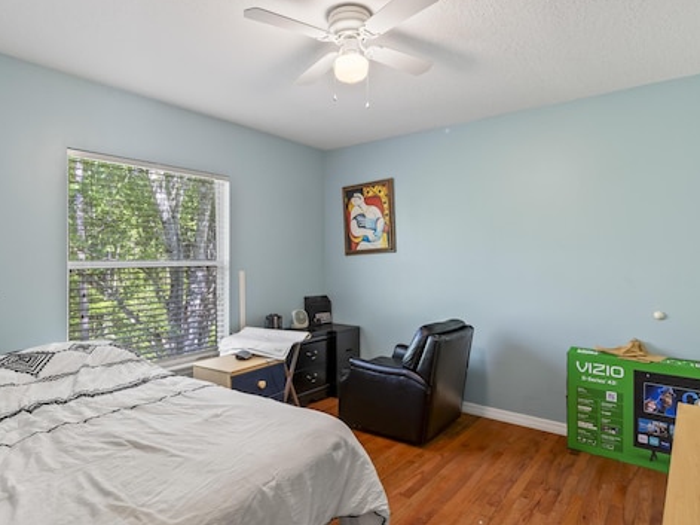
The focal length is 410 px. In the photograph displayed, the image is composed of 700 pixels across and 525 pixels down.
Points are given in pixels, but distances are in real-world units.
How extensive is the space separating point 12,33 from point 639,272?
407 cm

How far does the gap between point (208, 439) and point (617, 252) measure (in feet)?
9.57

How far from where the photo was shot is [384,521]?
1.72 meters

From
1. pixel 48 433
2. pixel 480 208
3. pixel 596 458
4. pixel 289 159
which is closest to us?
pixel 48 433

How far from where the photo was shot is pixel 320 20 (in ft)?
6.61

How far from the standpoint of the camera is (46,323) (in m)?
2.57

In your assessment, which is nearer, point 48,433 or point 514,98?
point 48,433

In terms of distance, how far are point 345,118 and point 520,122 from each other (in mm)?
1444

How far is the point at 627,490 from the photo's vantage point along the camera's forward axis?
96.0 inches

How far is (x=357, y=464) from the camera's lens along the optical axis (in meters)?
1.71

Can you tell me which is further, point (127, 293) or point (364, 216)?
point (364, 216)

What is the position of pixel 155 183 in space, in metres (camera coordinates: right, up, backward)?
(-1.49, 0.61, -3.15)

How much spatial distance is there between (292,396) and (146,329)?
131cm

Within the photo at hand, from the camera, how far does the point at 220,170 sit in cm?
355

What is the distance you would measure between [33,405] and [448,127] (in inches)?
138

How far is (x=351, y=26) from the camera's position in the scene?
191 cm

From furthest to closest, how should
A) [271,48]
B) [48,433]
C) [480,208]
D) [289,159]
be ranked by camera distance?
[289,159] > [480,208] > [271,48] > [48,433]

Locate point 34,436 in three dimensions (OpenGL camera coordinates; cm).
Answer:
(-121, -67, -162)

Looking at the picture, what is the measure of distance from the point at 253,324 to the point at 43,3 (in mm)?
2705

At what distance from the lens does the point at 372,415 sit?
3.16 m

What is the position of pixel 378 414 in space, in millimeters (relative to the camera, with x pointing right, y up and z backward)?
(212, -1126, -3124)

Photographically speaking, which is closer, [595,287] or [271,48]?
[271,48]

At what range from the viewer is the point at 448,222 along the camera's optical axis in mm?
3738
